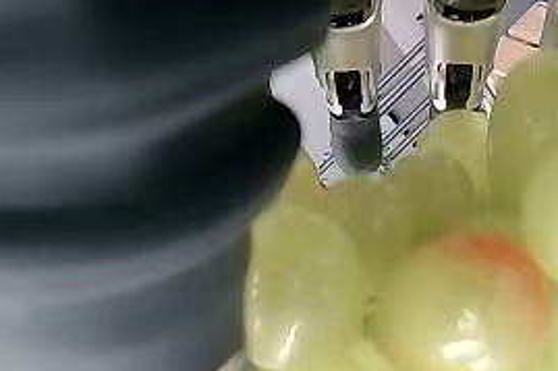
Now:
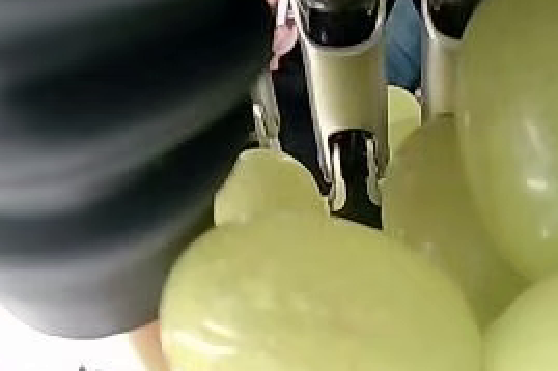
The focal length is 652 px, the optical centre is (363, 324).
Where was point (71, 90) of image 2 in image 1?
on the gripper
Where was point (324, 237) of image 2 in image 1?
moved
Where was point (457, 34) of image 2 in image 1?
on the gripper
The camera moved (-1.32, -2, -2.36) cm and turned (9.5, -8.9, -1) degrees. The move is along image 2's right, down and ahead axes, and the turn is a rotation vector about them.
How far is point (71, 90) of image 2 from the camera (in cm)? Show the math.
In image 1: it moves with the camera, so can't triangulate
Estimated depth ~ 5.2 cm
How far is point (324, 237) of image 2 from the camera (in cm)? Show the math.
In image 1: it moved, so can't triangulate
Estimated depth ~ 6.9 cm
